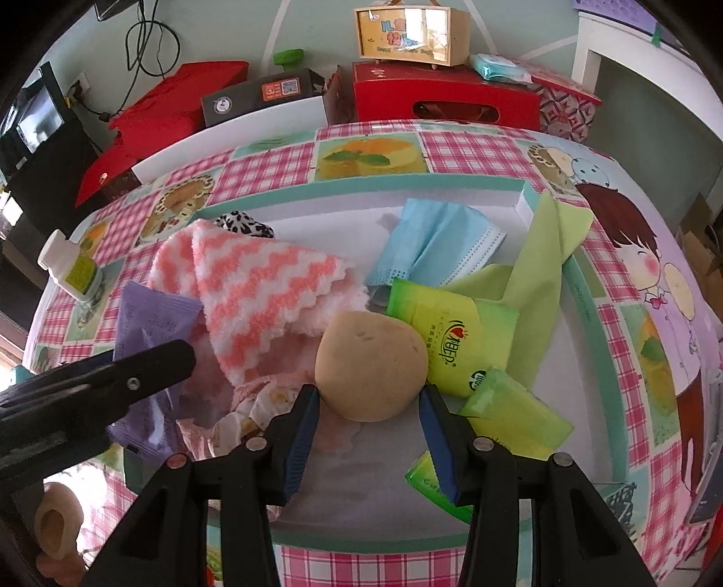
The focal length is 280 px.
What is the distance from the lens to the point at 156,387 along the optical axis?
0.089 m

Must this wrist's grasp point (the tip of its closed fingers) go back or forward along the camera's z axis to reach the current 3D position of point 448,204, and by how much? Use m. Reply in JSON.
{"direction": "forward", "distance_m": 0.049}

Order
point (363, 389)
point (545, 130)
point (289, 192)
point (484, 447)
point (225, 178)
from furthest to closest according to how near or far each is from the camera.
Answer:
point (545, 130) → point (225, 178) → point (289, 192) → point (363, 389) → point (484, 447)

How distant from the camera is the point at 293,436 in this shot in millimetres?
82

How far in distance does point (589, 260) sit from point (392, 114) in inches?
14.14

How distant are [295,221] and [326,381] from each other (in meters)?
0.152

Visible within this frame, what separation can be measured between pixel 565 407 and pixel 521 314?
65 millimetres

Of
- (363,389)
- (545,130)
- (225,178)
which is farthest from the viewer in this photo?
(545,130)

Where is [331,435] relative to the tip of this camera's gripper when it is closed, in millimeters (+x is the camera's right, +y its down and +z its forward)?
(-19, 23, 4)

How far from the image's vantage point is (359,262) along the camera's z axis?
19.0cm

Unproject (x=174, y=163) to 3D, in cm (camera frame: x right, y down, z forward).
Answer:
(-34.9, -28.2, 35.6)

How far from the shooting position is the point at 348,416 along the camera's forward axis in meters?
0.119

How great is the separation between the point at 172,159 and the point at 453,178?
482mm

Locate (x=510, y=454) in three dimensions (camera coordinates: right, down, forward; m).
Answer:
(0.044, 0.041, 0.069)

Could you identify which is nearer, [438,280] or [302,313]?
[302,313]

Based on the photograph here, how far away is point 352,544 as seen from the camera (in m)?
0.095

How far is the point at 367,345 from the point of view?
11.6 centimetres

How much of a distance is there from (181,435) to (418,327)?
0.140 m

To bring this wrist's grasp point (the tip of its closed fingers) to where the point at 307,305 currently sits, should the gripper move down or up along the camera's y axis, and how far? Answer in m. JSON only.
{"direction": "up", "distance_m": 0.043}

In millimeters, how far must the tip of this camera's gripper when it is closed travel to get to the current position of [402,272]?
68

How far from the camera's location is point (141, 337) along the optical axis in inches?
4.43

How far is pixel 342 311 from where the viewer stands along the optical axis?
0.410ft

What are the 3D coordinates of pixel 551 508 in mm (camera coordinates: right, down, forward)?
(49, 51, 48)

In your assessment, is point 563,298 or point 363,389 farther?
point 563,298

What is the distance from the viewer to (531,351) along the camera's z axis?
0.449ft

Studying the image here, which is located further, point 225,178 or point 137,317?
point 225,178

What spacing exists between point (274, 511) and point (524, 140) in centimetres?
44.3
